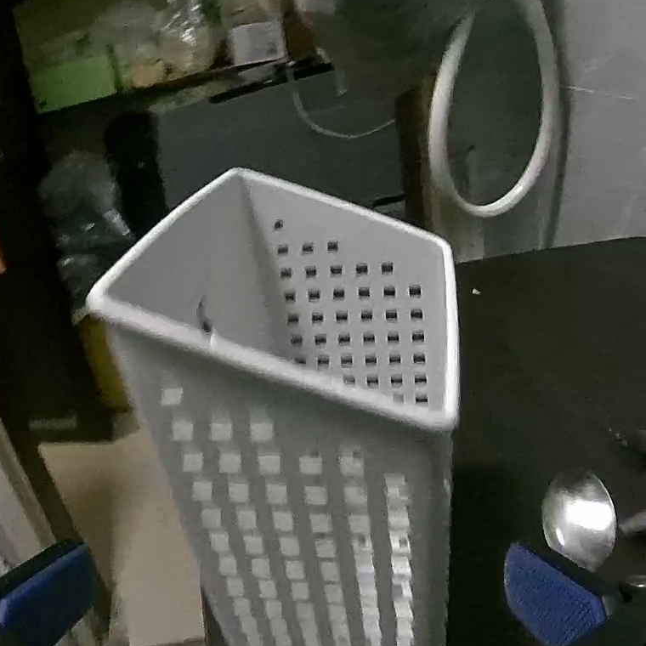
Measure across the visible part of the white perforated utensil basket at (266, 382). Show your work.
Actual size ~ 7.5 cm
Edges: (155, 442), (450, 442)
Apparent size = 450 - 155 = 295 px
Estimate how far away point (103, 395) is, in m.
1.767
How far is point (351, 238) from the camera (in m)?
0.233
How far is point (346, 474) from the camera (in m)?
0.156
